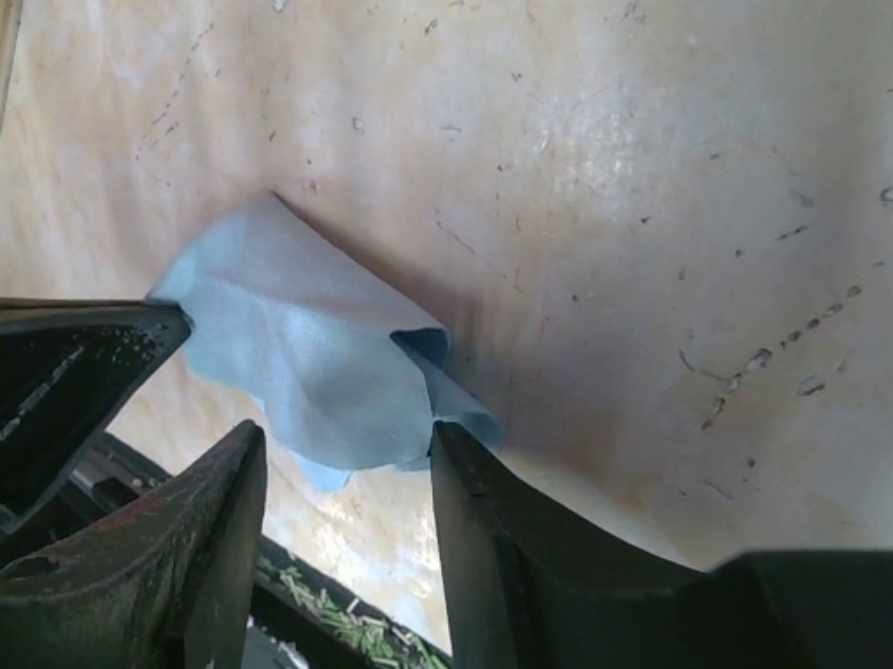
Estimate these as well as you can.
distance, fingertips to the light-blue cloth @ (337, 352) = 0.020m.
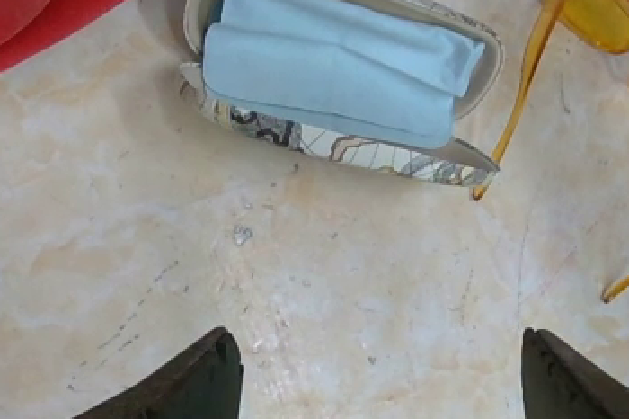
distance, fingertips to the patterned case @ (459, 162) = 0.191m.
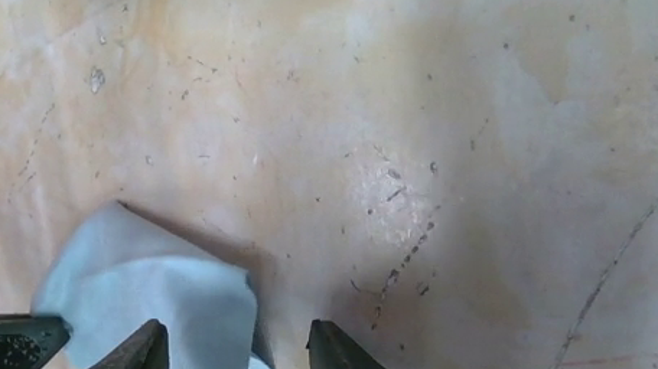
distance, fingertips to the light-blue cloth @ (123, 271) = 0.062m.
